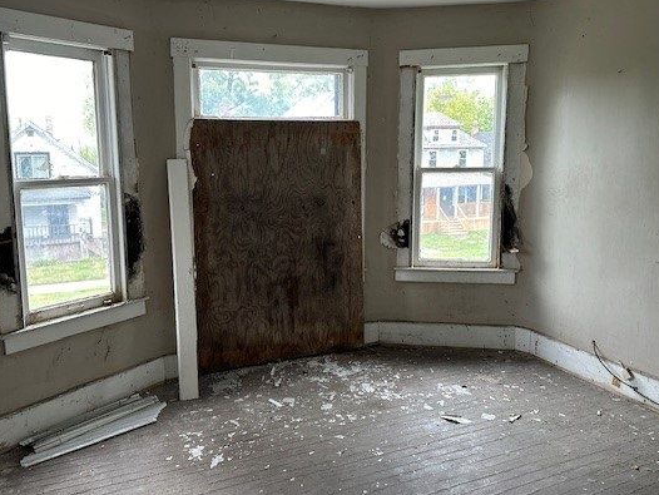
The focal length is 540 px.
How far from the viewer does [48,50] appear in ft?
9.02

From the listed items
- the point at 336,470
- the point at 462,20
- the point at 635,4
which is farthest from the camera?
the point at 462,20

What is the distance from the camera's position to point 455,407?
10.3 ft

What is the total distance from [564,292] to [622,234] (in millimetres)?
597

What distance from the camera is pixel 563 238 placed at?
11.9 feet

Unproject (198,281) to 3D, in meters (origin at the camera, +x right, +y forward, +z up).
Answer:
(-0.85, 3.47, -0.22)

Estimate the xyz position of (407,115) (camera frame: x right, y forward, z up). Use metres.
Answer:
(0.55, 3.78, 0.93)

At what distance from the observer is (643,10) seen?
2988 millimetres

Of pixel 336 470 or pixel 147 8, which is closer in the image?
pixel 336 470

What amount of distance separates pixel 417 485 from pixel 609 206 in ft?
6.69

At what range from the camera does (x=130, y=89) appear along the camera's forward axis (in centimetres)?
309

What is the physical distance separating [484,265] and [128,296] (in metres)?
2.47

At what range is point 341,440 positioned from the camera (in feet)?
9.09

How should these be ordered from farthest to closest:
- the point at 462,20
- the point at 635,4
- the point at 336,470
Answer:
the point at 462,20, the point at 635,4, the point at 336,470

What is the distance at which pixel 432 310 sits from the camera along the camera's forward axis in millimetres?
4051

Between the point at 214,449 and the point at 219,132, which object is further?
the point at 219,132

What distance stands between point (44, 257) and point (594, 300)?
3.26 meters

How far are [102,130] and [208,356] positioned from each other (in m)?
1.58

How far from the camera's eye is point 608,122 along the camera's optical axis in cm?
322

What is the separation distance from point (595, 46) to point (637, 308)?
159 cm

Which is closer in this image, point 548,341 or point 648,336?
point 648,336

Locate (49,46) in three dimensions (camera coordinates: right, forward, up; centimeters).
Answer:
(-147, 275, 105)

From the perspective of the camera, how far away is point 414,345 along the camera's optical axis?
161 inches
